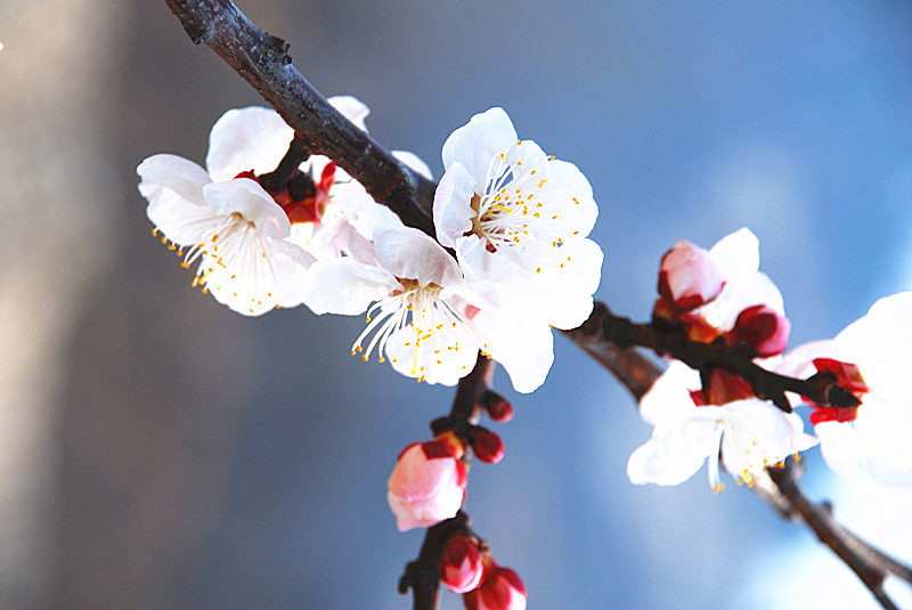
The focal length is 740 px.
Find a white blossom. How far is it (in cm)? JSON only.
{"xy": [425, 311], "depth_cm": 11.0}
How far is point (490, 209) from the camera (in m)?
0.108
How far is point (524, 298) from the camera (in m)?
0.102
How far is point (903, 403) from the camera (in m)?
0.119
